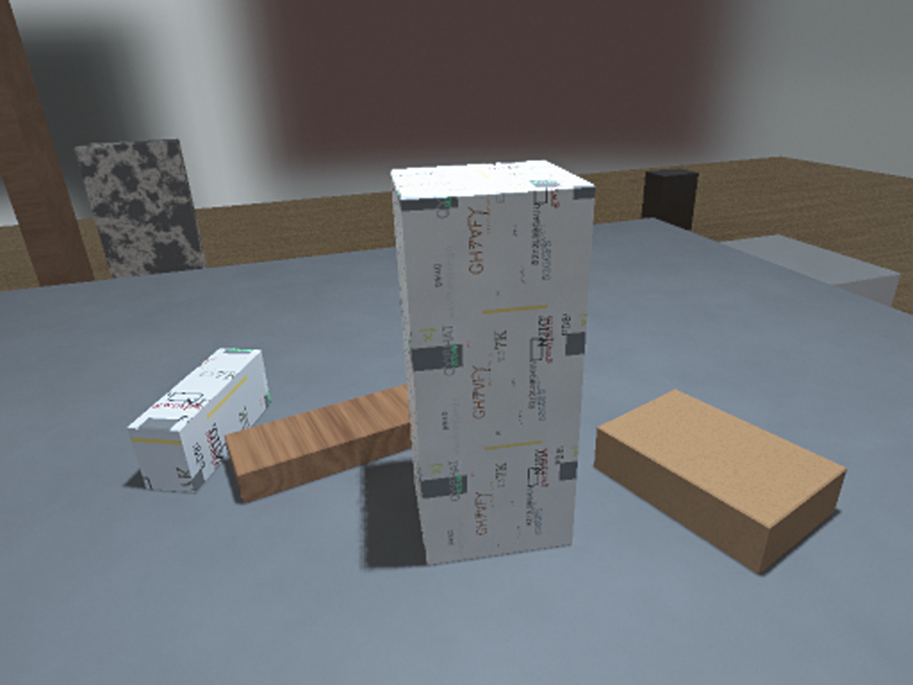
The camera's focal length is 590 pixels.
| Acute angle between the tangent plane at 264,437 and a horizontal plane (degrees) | 0 |
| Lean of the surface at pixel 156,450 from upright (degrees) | 0 |
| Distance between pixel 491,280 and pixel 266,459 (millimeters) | 174 |
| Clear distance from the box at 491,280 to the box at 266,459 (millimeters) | 30 |
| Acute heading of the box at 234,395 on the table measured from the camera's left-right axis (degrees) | 81 |
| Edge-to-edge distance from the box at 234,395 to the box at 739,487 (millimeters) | 216 |
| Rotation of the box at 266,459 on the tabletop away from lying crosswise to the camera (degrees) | 28 |
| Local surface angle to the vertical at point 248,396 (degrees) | 0 |
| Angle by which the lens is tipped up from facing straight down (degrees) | 65 |
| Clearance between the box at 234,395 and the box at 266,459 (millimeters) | 5 |
